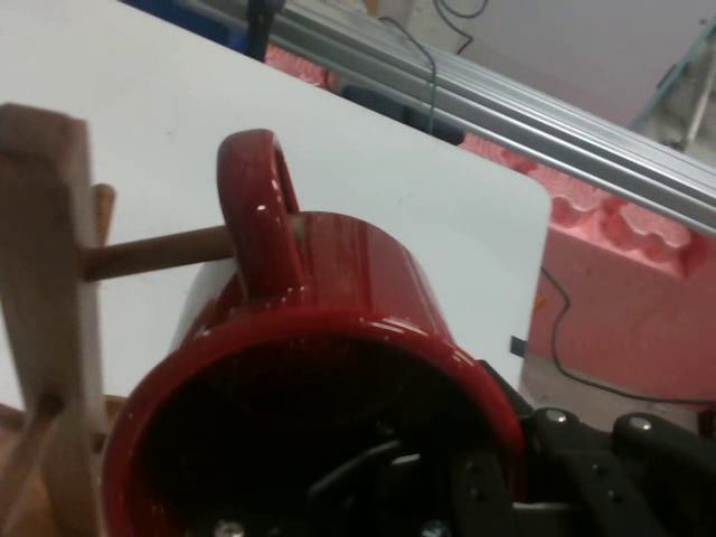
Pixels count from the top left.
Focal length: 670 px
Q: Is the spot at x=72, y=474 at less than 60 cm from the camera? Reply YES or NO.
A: YES
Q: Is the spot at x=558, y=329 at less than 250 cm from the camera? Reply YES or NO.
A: YES
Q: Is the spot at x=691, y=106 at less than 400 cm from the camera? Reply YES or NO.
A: YES
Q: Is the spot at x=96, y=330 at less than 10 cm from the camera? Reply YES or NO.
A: NO
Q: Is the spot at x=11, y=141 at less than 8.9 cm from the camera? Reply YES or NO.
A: NO
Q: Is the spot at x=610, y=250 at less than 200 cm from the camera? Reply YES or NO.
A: YES
